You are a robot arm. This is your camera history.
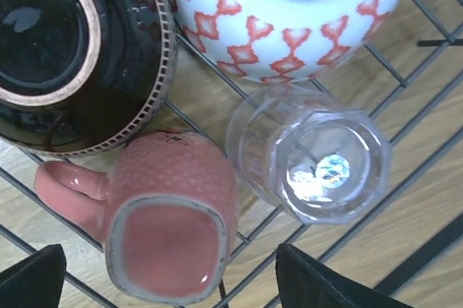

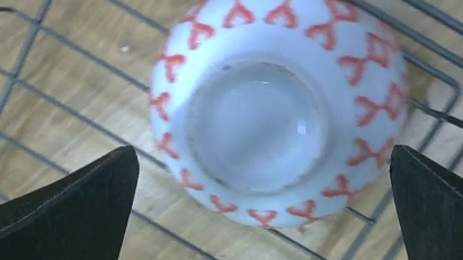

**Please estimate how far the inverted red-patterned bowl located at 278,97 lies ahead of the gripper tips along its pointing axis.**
16 millimeters

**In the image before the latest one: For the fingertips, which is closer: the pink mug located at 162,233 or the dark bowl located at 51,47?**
the pink mug

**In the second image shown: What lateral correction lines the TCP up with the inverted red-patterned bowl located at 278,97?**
right 5 millimeters

